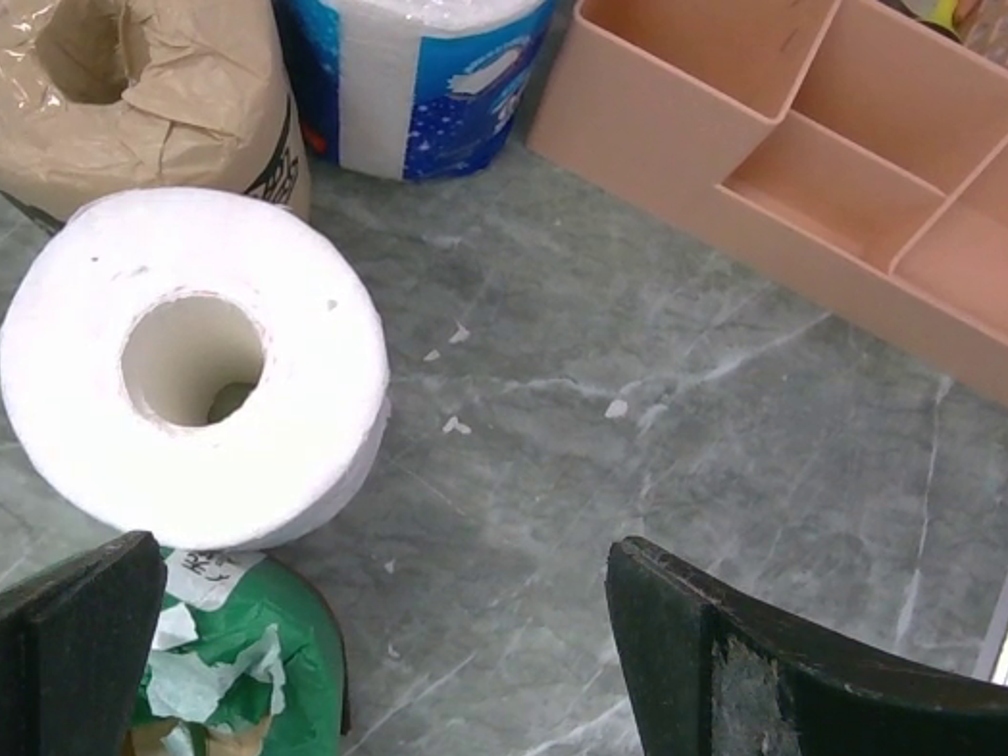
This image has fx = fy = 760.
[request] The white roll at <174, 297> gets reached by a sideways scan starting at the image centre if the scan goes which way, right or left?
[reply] Left.
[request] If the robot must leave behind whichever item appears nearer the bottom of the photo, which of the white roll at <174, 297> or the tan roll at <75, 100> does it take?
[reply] The tan roll.
